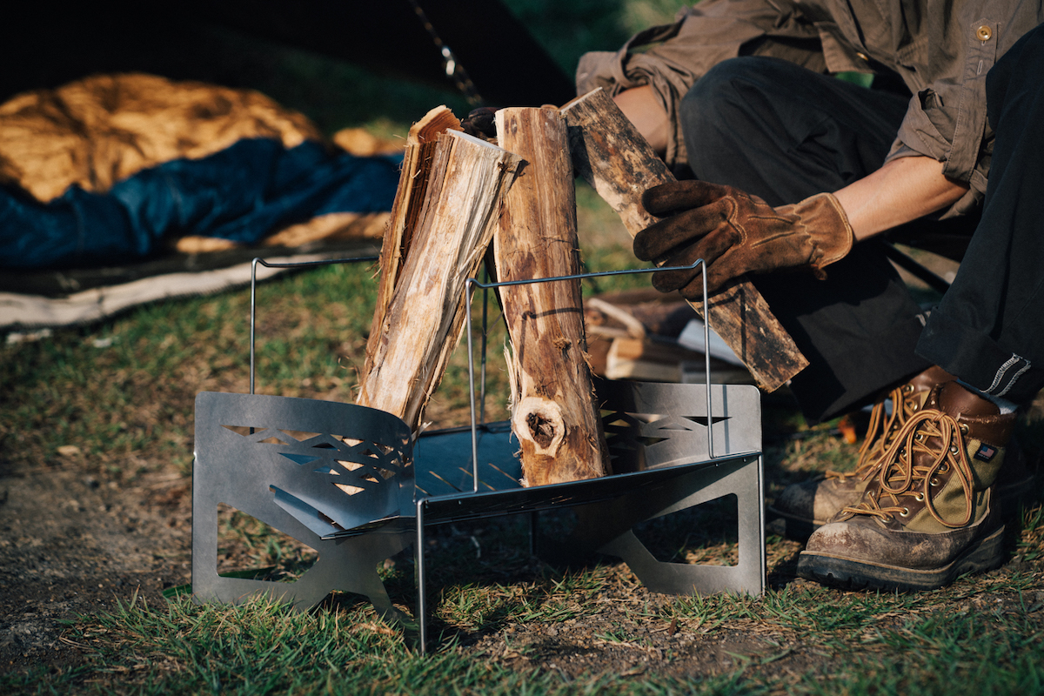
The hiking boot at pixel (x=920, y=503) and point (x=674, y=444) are 24 cm apart.
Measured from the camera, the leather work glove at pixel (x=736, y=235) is 98 cm away.
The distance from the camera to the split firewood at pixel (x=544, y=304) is 93 cm.
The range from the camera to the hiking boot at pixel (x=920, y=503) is 97 cm.
